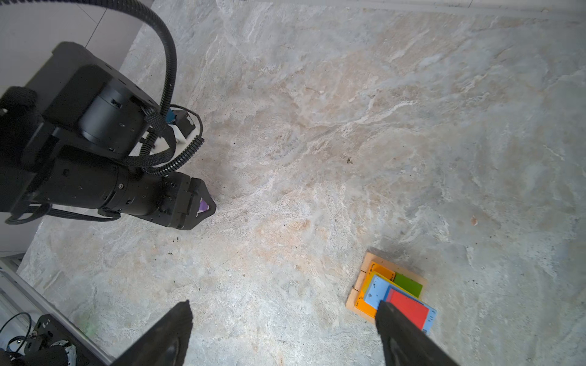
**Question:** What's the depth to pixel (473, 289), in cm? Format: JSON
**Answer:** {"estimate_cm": 25.5}

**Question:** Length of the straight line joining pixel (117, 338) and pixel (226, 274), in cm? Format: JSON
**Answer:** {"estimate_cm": 22.9}

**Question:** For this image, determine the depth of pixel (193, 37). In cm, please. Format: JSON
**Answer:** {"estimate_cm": 47.1}

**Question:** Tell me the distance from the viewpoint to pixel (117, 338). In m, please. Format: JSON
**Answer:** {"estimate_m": 0.359}

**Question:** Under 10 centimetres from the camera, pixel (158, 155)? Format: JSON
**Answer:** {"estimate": false}

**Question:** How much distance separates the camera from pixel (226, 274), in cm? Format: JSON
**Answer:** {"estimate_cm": 33.5}

